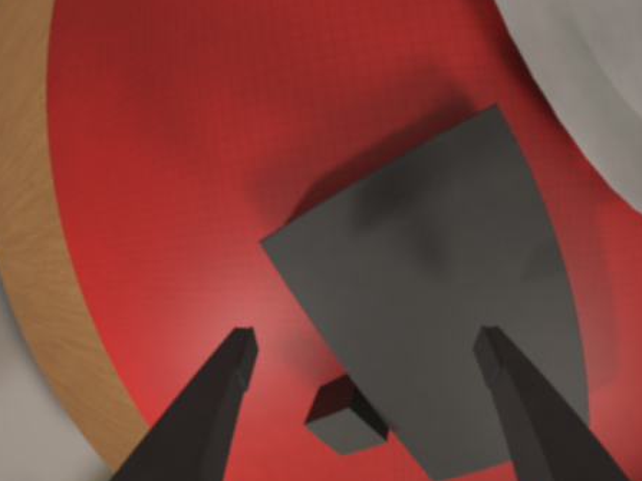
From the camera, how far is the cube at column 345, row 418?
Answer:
15.8 cm
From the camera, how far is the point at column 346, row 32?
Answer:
13.6 cm
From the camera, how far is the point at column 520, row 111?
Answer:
12.3 cm
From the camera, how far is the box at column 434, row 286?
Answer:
13.0 cm
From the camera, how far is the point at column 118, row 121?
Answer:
19.3 cm
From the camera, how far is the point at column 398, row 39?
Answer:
13.1 cm
